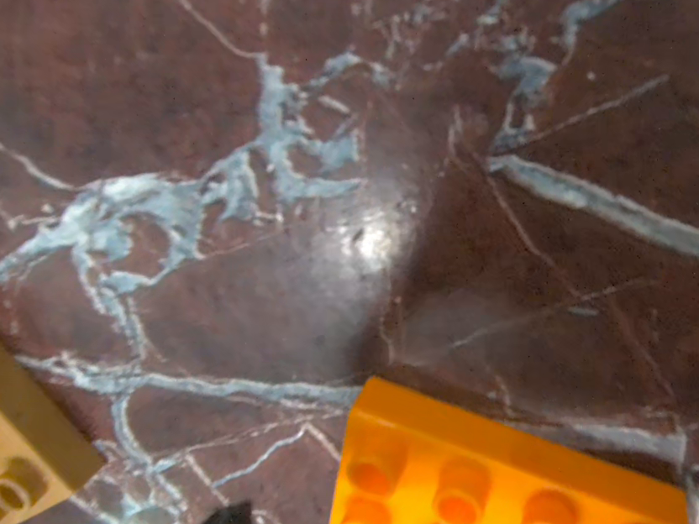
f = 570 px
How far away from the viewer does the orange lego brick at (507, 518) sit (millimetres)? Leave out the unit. 105
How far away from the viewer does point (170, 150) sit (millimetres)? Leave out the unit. 114
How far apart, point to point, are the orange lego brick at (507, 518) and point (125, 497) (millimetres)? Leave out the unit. 100
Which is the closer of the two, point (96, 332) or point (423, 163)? point (423, 163)
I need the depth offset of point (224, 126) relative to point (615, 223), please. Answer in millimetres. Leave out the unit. 24
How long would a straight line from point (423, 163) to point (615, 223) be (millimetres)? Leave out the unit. 33
